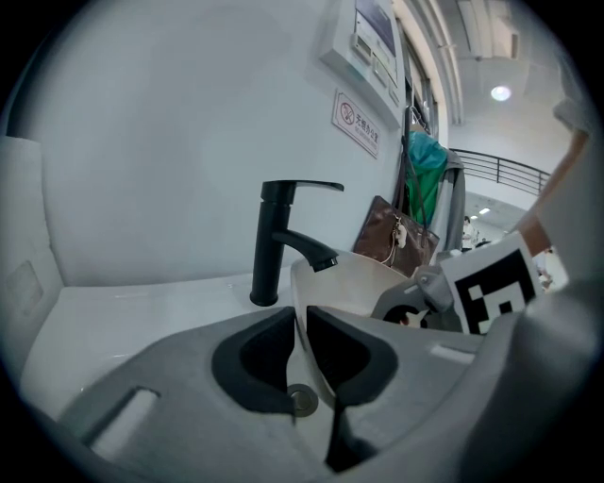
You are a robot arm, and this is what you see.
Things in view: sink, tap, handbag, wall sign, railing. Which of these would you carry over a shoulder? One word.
handbag
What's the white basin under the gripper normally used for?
It's used for washing hands or rinsing things.
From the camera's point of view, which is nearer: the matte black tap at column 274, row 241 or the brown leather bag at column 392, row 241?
The matte black tap.
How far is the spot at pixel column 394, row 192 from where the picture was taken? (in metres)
0.515 m.
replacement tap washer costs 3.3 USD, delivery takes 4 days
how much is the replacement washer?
3.3 USD
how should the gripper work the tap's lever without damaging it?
Nudge it gently, don't force it
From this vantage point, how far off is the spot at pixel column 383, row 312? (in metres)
0.146 m.
